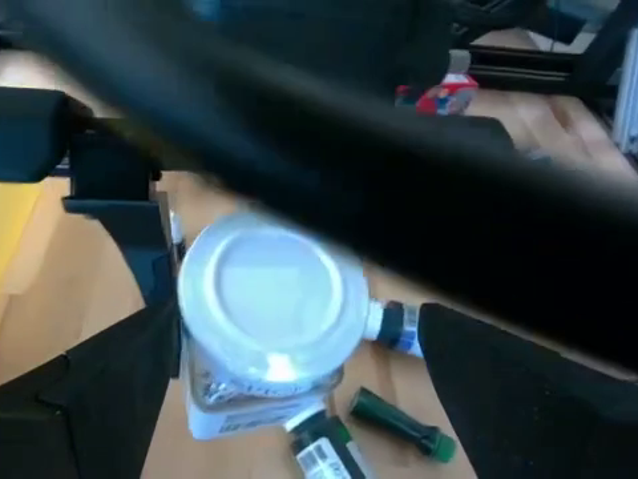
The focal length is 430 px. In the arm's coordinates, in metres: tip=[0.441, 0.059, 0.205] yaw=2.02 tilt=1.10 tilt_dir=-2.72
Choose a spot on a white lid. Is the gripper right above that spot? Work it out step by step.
White lid: at (263, 296)
Going straight down, the gripper lands at: (300, 318)
Offset right in the picture ≈ -0.009 m
Offset up in the picture ≈ -0.003 m
Picture right, in the arm's axes = (cos(yaw), sin(yaw)) = (cos(2.02), sin(2.02)) = (-0.434, 0.901)
Picture up, in the arm's axes = (-sin(yaw), cos(yaw)) = (-0.901, -0.434)
Move = offset right · picture right + offset up · picture up = -0.009 · (-0.434, 0.901) + (-0.003) · (-0.901, -0.434) = (0.007, -0.007) m
Goal = tip + move = (0.441, 0.059) + (0.007, -0.007) = (0.448, 0.052) m
Length of the move = √(0.007² + (-0.007)²) = 0.010 m
Lined up (within 0.02 m)? 0.010 < 0.02, so yes
